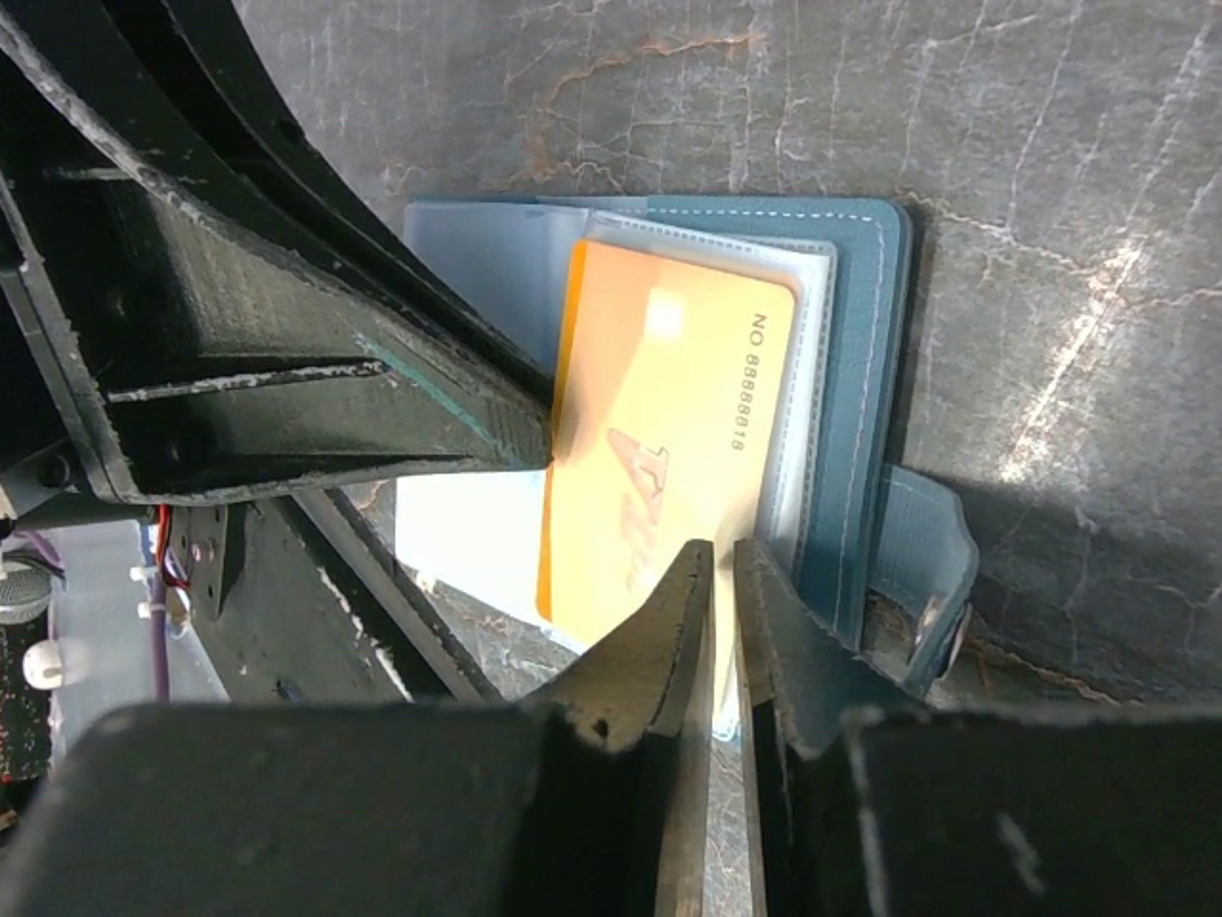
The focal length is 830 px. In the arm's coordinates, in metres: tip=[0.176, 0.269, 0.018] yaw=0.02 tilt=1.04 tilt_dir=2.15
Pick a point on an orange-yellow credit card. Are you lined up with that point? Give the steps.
Orange-yellow credit card: pixel (676, 335)
Going straight down, the gripper lands at: (760, 549)
Gap right in the image ≈ -0.011 m
Gap up in the image ≈ 0.040 m
Image right, in the arm's axes = (cos(yaw), sin(yaw)) = (cos(0.02), sin(0.02)) = (1.000, 0.020)
Image up, in the arm's axes = (-sin(yaw), cos(yaw)) = (-0.020, 1.000)
Move = gap right · image right + gap up · image up = -0.011 · (1.000, 0.020) + 0.040 · (-0.020, 1.000) = (-0.012, 0.040) m
Goal = tip + move = (0.176, 0.269) + (-0.012, 0.040) = (0.164, 0.309) m
Distance to move = √((-0.012)² + 0.040²) = 0.042 m
Lined up (within 0.02 m)? 0.042 ≥ 0.02, so no
